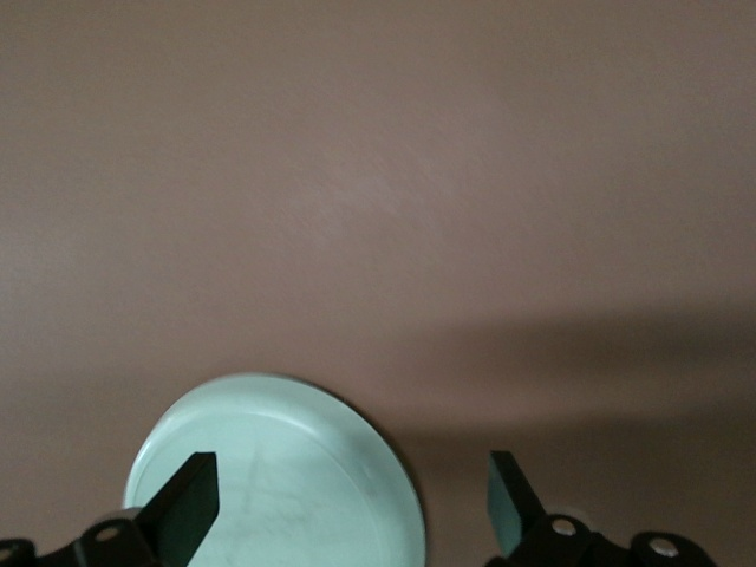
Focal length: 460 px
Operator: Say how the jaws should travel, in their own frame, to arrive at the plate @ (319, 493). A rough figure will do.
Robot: 23 millimeters left, then 54 millimeters down, then 74 millimeters forward.
